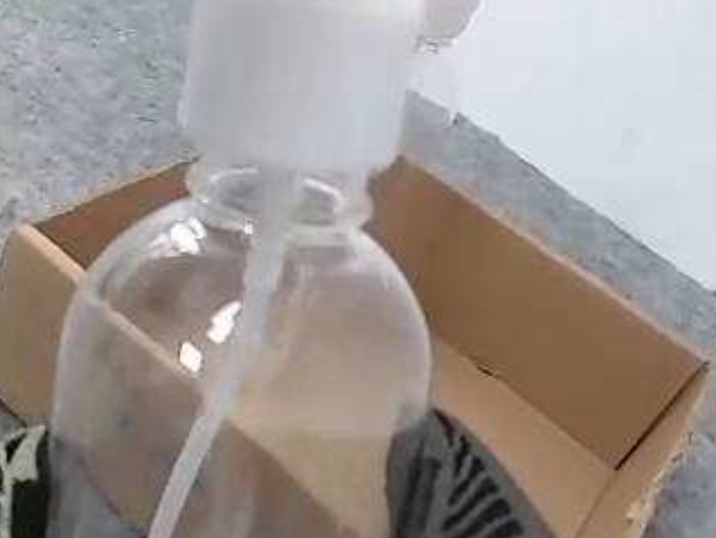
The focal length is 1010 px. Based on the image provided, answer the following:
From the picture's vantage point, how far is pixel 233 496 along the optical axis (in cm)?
11.4

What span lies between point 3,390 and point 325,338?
0.18 m

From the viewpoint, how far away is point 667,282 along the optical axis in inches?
18.78

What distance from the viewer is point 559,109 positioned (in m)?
0.50

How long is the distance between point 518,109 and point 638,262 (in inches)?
3.74

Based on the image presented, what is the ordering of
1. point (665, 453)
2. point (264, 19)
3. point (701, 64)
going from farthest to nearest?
point (701, 64) → point (665, 453) → point (264, 19)

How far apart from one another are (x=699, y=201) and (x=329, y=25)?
0.42m

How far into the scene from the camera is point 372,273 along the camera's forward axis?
119mm

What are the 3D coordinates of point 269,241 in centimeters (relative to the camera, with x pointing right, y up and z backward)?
(-1.0, 0.3, -11.1)

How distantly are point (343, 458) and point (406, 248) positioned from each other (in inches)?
9.87

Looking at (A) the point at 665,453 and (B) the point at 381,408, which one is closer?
(B) the point at 381,408

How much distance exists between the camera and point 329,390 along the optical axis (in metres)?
0.11

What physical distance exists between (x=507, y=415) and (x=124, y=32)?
24.4 centimetres

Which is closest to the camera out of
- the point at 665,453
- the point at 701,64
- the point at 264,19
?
the point at 264,19

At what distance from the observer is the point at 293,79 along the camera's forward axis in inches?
3.67

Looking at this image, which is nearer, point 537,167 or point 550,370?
point 550,370

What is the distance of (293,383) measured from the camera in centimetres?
11.2

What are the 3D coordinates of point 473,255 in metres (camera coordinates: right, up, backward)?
(0.040, 0.005, -0.353)

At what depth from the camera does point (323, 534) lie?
11.9 centimetres

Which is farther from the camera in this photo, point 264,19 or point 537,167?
point 537,167

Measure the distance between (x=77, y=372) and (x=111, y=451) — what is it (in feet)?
0.03

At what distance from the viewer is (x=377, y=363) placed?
0.12 metres

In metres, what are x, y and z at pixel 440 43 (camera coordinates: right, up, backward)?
(0.024, 0.066, -0.298)
